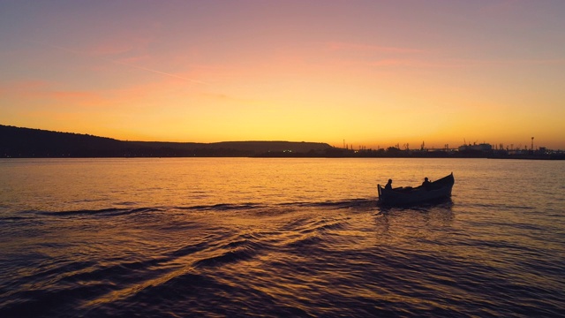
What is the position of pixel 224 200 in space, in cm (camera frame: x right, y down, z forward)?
(-802, 581, 4869)

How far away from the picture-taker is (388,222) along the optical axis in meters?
32.8

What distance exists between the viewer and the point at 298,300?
14.4 metres

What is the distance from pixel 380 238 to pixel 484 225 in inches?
473

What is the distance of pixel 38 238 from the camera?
24.6m

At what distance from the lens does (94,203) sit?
44.1m

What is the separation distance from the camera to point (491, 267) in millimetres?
18984

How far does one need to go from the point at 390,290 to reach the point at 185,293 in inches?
354

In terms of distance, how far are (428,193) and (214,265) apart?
3582cm

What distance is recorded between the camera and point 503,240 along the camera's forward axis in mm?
25234

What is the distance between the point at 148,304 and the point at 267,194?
42563 mm

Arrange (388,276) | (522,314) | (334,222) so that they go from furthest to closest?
(334,222) → (388,276) → (522,314)

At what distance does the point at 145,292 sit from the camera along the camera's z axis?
1508 centimetres

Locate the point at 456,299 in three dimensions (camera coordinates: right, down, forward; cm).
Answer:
(727, 583, 1463)

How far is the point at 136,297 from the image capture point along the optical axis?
1455 centimetres

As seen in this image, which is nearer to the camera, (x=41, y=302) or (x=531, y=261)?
(x=41, y=302)

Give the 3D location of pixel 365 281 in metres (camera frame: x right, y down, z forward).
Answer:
(3.98, 5.83, 16.73)

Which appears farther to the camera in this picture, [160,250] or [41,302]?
[160,250]

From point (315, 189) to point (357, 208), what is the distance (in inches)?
942

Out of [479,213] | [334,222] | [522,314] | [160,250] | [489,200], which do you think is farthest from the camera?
[489,200]

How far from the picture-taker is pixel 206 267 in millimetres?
18688

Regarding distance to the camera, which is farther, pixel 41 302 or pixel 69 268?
pixel 69 268

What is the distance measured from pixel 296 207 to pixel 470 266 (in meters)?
24.7
